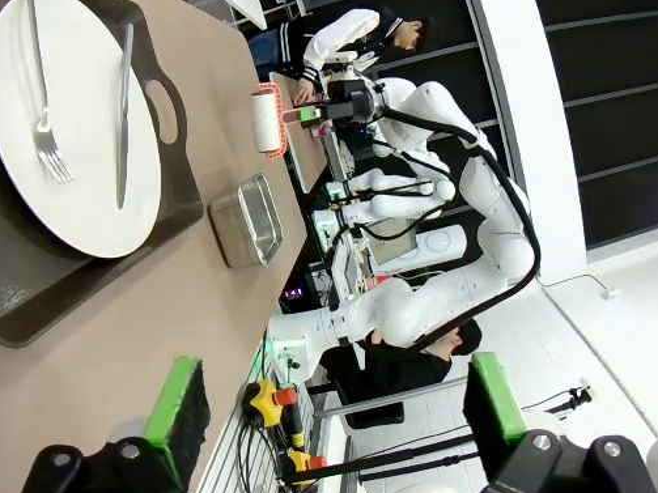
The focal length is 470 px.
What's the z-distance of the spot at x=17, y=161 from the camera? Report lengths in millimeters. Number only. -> 284
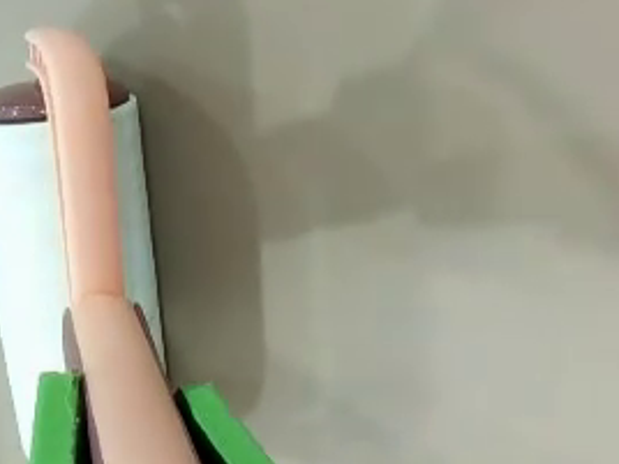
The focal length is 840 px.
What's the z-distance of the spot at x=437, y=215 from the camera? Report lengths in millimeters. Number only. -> 195
